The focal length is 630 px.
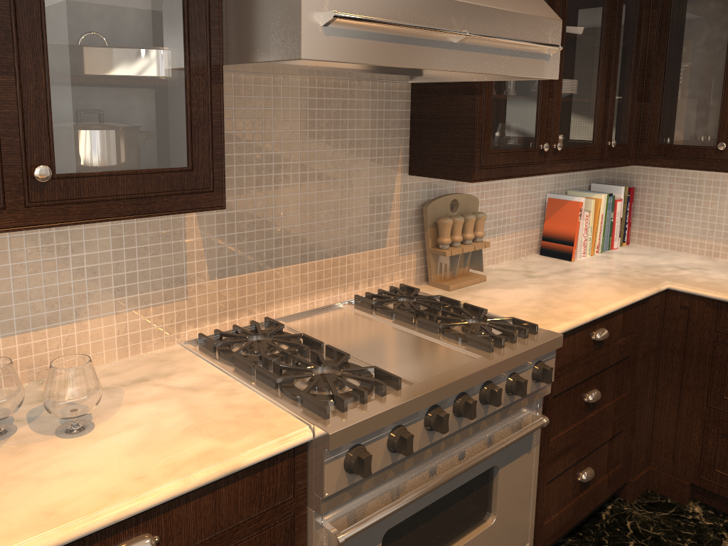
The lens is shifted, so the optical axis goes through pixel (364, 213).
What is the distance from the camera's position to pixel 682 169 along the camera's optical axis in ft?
9.97

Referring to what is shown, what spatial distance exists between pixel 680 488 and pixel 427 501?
4.96 ft

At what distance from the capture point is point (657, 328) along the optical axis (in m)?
2.54

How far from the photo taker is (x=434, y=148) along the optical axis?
2.22 metres

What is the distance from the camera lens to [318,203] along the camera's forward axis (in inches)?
81.0

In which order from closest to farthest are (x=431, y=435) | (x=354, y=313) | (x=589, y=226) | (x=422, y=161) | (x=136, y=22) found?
1. (x=136, y=22)
2. (x=431, y=435)
3. (x=354, y=313)
4. (x=422, y=161)
5. (x=589, y=226)

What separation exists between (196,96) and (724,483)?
97.0 inches

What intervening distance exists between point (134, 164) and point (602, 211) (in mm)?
2302

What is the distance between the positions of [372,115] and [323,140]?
227 mm

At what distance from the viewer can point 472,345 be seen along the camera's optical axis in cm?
180

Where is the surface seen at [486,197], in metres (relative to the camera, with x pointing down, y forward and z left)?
(-0.07, 2.67, -0.52)

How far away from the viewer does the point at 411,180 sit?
2.34 m

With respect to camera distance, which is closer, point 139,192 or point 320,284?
point 139,192

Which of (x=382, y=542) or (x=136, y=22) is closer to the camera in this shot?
(x=136, y=22)

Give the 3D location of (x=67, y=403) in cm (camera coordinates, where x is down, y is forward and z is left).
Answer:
(38, 124, 59)

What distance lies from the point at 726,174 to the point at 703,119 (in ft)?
1.28

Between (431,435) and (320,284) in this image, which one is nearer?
(431,435)

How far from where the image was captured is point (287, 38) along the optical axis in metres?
1.25

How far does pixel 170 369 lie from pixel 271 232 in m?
0.52

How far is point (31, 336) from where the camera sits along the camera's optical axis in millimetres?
1518

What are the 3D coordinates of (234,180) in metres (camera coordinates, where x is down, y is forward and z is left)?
(-0.10, 1.83, 0.38)

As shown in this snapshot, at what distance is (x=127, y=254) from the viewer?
1.65 m

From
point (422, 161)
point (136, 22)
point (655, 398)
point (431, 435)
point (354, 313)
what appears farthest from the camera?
point (655, 398)
